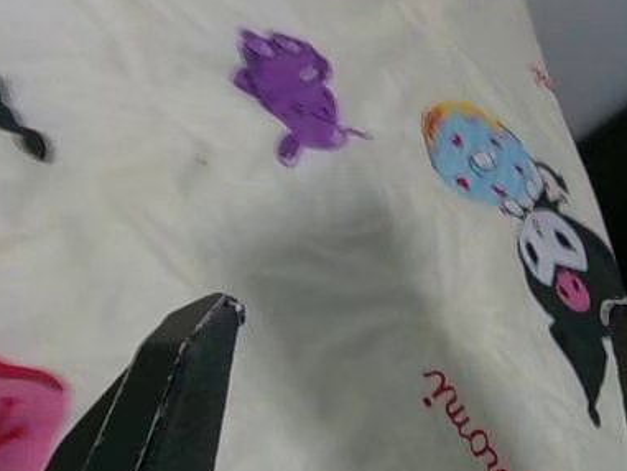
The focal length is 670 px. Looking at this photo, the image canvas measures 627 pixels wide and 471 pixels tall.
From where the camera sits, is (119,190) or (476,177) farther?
(476,177)

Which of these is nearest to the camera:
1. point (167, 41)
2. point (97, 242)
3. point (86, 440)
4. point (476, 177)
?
point (86, 440)

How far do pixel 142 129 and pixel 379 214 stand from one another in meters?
0.167

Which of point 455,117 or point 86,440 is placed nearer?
point 86,440

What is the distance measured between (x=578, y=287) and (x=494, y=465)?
239 mm

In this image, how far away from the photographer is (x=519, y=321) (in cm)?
47.8

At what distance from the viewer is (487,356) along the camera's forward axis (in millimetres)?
431

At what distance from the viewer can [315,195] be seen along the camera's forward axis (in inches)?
16.23

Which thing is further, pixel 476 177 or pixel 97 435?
pixel 476 177

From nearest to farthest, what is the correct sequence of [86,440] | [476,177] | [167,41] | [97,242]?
1. [86,440]
2. [97,242]
3. [167,41]
4. [476,177]

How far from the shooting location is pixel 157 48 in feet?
1.286

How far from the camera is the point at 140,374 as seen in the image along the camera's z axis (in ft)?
0.277

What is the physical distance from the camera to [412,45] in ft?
2.017

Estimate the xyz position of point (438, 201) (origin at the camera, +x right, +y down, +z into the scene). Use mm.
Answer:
(94, -26, 498)

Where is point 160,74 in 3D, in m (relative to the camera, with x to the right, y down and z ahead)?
(-0.084, -0.089, 0.379)

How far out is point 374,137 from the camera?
0.490 m

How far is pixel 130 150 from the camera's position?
1.090 feet

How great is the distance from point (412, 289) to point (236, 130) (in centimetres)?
14.6

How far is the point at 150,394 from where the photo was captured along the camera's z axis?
3.21 inches

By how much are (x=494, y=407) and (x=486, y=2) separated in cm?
55.6

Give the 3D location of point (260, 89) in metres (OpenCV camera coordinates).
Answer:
(-0.033, -0.093, 0.433)

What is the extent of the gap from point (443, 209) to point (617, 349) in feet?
1.291

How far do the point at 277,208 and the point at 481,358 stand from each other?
6.52 inches
